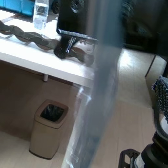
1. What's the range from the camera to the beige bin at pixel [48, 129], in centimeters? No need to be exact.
117 centimeters
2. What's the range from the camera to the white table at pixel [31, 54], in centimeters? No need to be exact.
80 centimeters
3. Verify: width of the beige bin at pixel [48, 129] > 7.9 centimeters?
yes
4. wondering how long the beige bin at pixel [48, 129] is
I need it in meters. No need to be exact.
0.36 meters
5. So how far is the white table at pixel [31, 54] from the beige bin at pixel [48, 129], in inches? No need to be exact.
20 inches
